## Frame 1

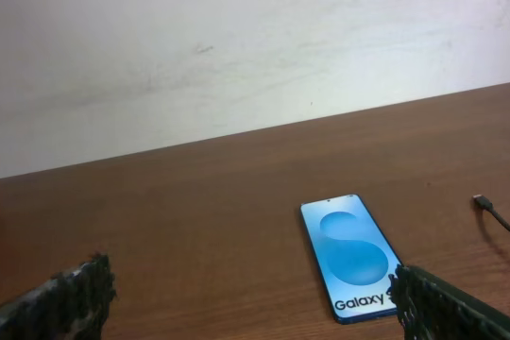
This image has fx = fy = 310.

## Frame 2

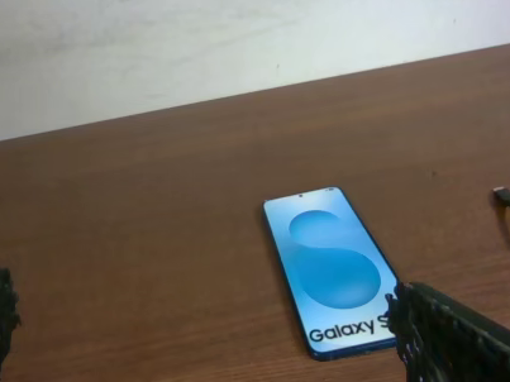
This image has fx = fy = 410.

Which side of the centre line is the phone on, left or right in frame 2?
right
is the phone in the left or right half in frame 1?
right
